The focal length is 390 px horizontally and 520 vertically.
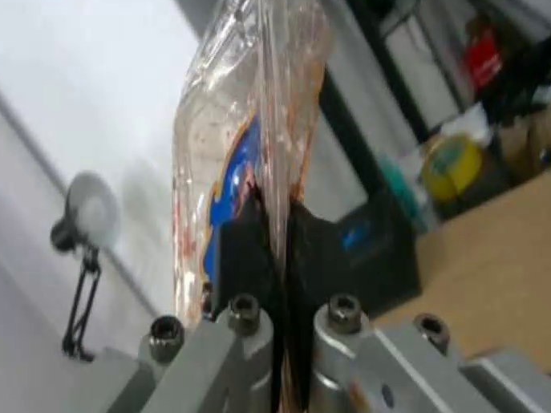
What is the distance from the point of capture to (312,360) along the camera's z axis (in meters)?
0.095

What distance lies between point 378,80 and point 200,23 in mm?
749

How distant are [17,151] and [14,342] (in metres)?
0.468

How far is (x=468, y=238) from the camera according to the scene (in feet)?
2.099

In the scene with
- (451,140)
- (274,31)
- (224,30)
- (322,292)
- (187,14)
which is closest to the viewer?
(322,292)

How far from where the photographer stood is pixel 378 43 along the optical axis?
1.285m

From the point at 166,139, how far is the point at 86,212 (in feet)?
0.661

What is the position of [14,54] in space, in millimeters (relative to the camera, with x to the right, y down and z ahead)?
(-591, -259, 833)

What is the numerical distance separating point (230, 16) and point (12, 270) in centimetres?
131.1

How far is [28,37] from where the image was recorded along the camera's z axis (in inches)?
31.49

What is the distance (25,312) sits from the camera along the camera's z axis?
1143mm

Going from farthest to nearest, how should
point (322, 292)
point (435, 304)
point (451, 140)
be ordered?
1. point (451, 140)
2. point (435, 304)
3. point (322, 292)

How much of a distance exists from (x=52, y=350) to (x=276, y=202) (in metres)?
1.322

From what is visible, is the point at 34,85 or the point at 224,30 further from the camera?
the point at 34,85

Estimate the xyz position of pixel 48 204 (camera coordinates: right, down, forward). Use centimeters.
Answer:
(-60.0, -0.5, 98.0)

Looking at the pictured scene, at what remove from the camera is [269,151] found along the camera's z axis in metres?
0.124

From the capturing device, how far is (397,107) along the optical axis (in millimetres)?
1362

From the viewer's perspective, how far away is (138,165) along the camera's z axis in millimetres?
879

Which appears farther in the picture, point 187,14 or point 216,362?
point 187,14

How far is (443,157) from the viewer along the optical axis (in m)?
0.989

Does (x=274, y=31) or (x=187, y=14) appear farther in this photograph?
(x=187, y=14)

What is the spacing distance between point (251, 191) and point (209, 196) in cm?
3.1

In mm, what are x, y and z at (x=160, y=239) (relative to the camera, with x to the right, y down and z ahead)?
(-289, 62, 963)
